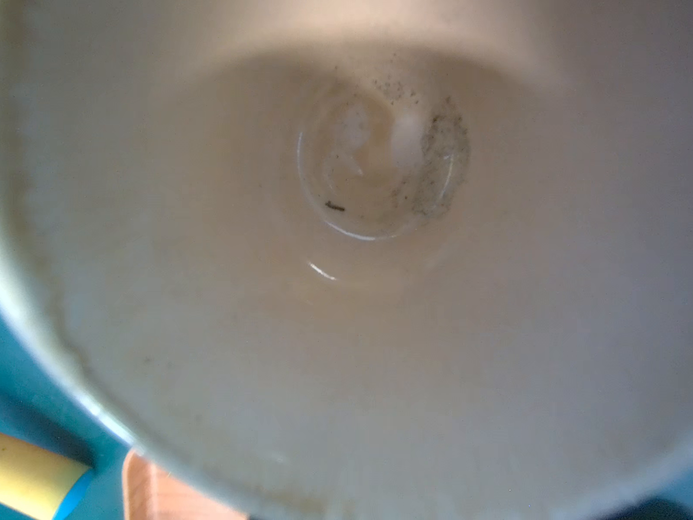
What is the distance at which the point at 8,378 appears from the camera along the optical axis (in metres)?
0.177

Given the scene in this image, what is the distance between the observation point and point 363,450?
66mm

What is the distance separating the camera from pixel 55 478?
16.6cm

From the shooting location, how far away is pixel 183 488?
0.174 m

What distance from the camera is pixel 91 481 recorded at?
0.188 metres

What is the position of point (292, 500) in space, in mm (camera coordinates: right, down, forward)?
(-7, 31, 42)

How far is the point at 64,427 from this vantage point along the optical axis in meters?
0.180

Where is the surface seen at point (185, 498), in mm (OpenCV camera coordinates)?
(-93, 128, 177)

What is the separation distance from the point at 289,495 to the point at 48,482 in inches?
8.38

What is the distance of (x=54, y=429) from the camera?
182mm

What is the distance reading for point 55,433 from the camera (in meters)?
0.183

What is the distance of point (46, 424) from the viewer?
182 mm

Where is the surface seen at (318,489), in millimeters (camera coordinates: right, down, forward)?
(-6, 42, 60)
